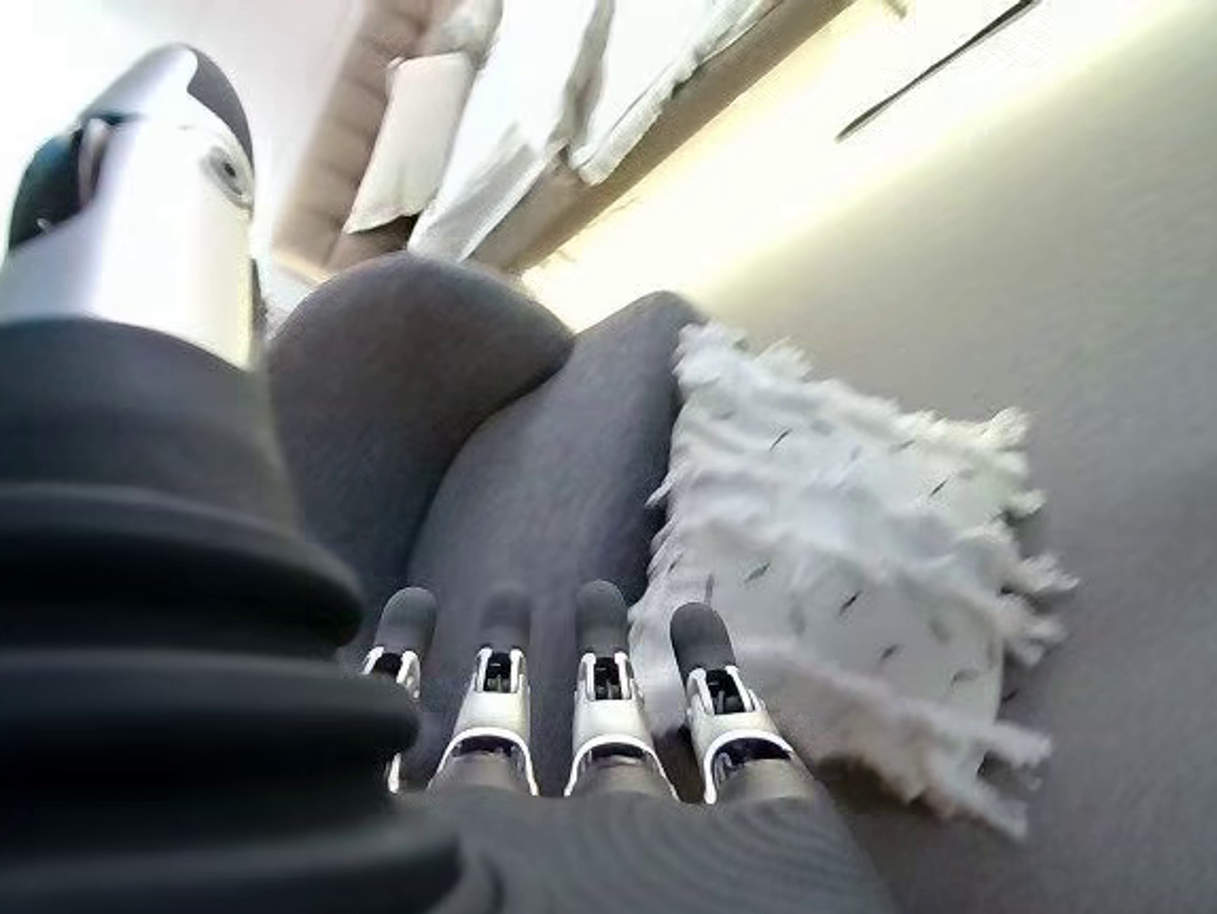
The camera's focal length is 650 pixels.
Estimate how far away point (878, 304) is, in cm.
98.5
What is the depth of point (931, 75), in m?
1.052
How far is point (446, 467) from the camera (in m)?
1.179
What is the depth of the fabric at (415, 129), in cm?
222.4
